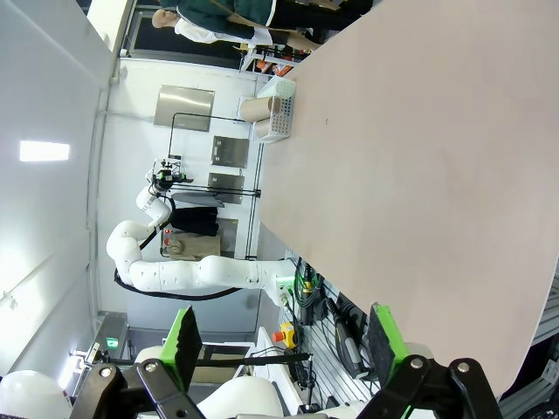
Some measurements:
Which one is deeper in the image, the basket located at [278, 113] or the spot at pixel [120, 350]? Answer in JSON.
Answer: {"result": "spot at pixel [120, 350]"}
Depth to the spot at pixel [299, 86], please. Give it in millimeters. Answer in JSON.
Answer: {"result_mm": 966}
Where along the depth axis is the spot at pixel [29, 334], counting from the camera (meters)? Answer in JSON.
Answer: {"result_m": 1.906}
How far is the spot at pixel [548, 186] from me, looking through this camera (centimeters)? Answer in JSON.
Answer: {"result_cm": 22.8}
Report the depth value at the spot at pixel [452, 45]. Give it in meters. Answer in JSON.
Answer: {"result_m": 0.349}
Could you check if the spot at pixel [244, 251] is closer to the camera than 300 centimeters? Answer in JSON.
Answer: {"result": false}
